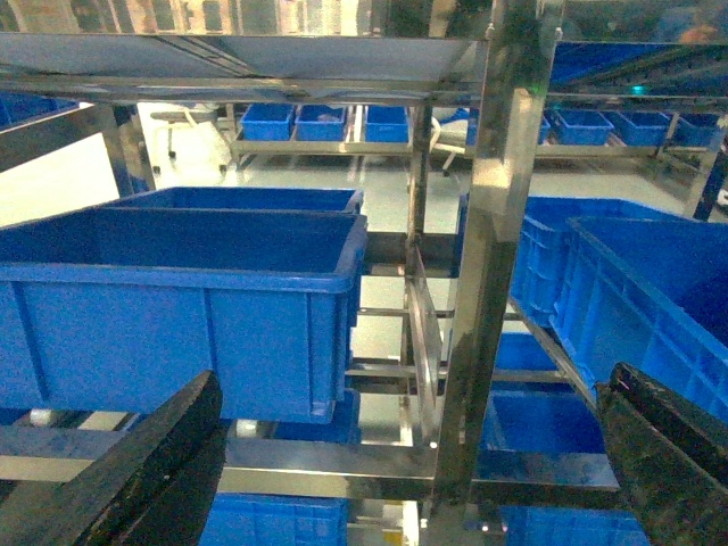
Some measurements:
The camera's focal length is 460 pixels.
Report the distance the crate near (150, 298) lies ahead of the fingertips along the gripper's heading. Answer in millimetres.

301mm forward.

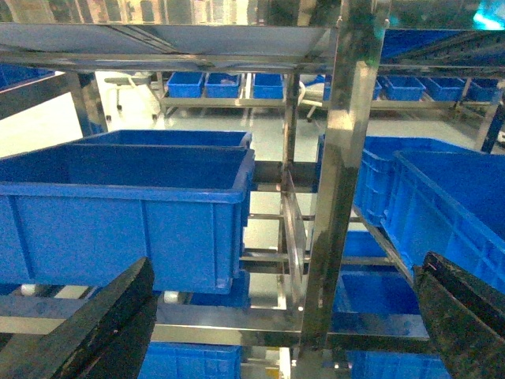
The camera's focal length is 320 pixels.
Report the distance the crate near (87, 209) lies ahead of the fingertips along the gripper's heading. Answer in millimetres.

303mm forward.

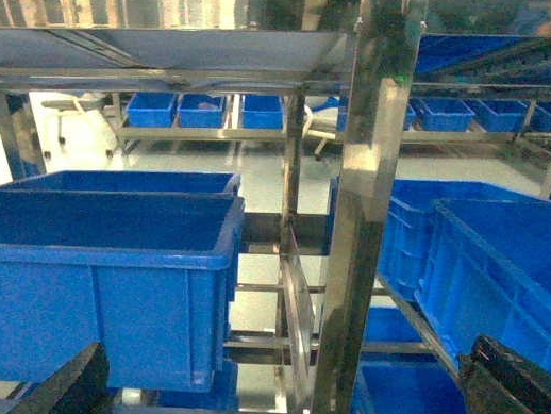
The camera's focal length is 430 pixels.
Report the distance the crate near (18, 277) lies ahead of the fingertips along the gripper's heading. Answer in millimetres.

304mm forward.

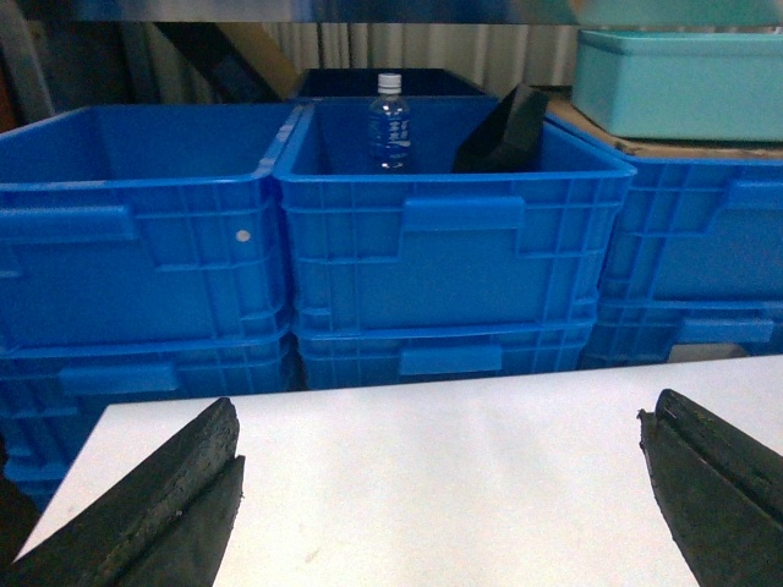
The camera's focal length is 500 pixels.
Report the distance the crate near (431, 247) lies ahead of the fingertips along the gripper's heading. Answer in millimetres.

330mm forward.

